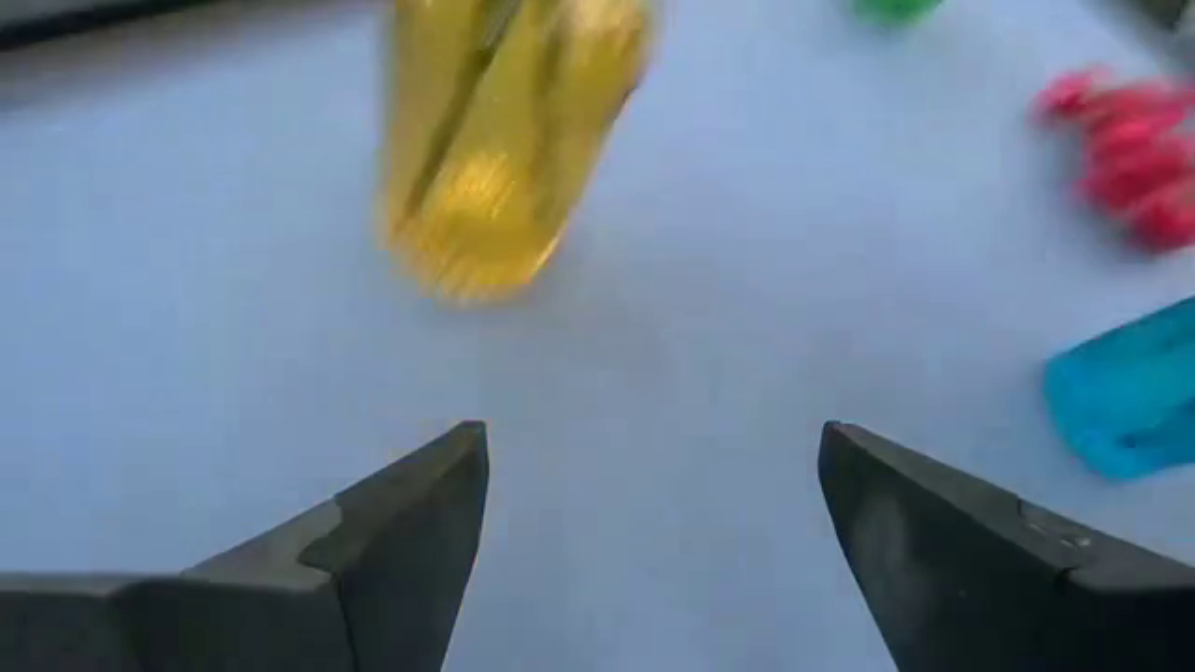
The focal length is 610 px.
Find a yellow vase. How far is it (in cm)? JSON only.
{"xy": [516, 71], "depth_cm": 13.4}
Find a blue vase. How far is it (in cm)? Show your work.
Position in the image: (1123, 379)
Endpoints: (1115, 328), (1154, 469)
Apparent size = √((1154 − 1115)² + (469 − 328)²) = 146 px
Real size ≈ 6.1 cm
Depth = focal length × real size / apparent size = 610 × 6.1 / 146 = 25.5 cm
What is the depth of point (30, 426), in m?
0.15
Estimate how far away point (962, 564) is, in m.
0.07
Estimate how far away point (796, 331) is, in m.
0.25
